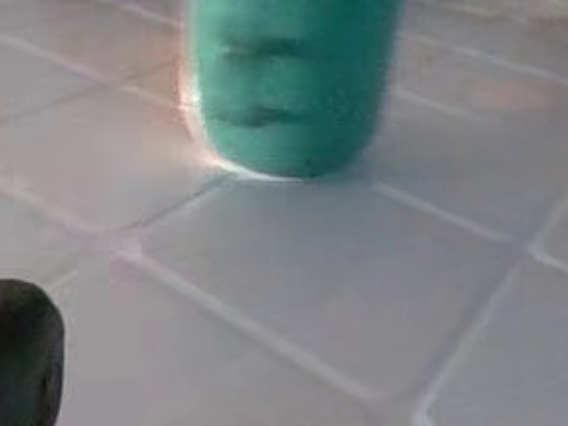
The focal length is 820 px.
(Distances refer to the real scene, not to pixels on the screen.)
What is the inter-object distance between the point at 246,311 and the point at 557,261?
0.11 m

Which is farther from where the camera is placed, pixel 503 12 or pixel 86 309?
pixel 503 12

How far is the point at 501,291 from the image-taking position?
250mm

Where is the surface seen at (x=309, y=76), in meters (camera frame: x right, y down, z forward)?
(0.008, -0.044, 0.270)

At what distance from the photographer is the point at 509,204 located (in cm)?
30.9

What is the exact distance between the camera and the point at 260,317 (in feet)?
0.74

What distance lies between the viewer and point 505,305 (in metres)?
0.24

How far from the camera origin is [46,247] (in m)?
0.25

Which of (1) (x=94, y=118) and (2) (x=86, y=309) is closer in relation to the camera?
(2) (x=86, y=309)

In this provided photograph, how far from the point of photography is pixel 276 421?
7.39 inches

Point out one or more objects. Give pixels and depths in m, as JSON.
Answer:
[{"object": "mug", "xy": [284, 34], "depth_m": 0.260}]

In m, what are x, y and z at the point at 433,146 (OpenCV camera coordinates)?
(0.065, -0.028, 0.354)

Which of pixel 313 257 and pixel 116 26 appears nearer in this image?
pixel 313 257

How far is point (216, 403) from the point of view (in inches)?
7.53

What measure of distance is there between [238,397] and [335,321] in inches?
1.73

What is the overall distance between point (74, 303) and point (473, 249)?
0.13m

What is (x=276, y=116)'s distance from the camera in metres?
0.27

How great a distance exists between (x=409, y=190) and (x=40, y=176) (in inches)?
5.43
